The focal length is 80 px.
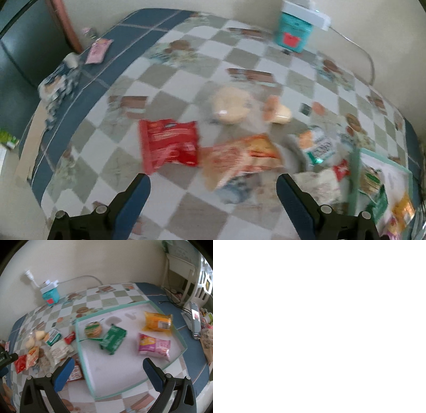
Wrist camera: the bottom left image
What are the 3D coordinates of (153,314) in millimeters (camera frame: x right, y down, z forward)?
(137, -59, 217)

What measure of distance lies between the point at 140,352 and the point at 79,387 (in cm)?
17.6

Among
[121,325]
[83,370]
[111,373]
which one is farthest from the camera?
[121,325]

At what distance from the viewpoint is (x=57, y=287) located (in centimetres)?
36.7

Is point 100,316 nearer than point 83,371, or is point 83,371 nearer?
point 83,371

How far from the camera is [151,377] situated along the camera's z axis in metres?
0.074

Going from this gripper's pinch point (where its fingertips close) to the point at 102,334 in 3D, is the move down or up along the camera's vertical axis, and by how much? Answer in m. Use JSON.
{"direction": "up", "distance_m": 0.036}

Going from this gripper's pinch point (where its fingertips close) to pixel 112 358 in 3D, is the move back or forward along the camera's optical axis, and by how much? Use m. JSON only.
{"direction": "forward", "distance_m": 0.074}

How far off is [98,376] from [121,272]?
0.519 metres

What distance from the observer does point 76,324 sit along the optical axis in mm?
234

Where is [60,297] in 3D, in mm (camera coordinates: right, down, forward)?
(-300, -231, 416)

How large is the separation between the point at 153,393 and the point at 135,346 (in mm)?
142

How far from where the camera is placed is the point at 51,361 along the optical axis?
0.182m

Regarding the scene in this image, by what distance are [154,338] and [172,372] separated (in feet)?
0.395

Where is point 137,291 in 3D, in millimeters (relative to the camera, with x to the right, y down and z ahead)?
(155, -222, 371)

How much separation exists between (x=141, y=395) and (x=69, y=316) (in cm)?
36.7

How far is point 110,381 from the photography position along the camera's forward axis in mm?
171

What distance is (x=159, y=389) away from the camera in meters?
0.054

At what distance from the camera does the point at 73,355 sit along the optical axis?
215 millimetres

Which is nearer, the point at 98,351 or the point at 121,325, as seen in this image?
the point at 98,351

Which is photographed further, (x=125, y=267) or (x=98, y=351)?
(x=125, y=267)

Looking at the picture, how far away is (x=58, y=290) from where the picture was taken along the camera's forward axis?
1.250 ft

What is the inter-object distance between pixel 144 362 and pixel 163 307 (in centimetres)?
33.7

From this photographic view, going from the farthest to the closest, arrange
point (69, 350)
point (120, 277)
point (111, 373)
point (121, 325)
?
point (120, 277) → point (121, 325) → point (69, 350) → point (111, 373)

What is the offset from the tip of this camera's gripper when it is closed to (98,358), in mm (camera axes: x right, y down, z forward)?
(-27, 26, 76)

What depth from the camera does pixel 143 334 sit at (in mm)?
200

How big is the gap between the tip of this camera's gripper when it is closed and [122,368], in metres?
0.083
